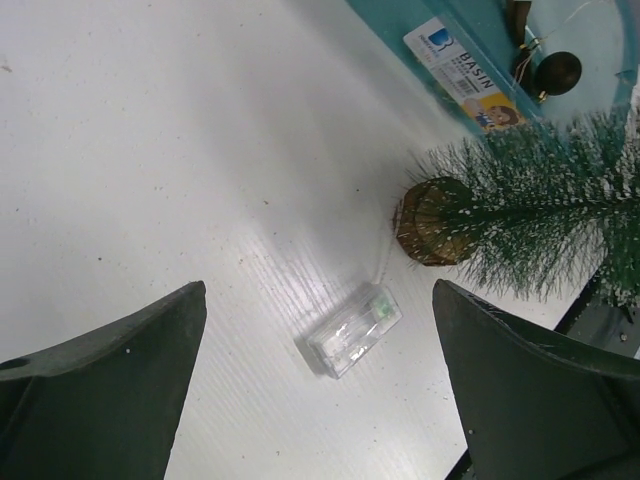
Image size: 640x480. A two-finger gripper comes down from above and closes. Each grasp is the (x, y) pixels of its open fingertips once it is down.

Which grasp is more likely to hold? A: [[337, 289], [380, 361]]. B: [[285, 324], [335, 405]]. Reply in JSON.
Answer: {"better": "A", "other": "slips"}

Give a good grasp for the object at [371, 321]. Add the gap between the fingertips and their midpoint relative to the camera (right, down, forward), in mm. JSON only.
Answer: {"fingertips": [[340, 297], [375, 357]], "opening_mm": 58, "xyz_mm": [27, 66, 306]}

